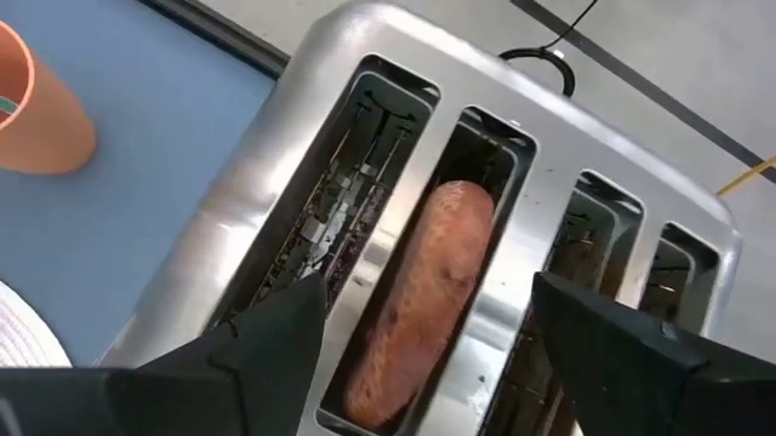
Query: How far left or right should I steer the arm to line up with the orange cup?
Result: 21.5 cm to the left.
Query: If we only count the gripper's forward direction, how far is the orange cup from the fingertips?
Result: 13.9 cm.
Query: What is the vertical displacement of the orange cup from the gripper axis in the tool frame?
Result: 2.6 cm up.
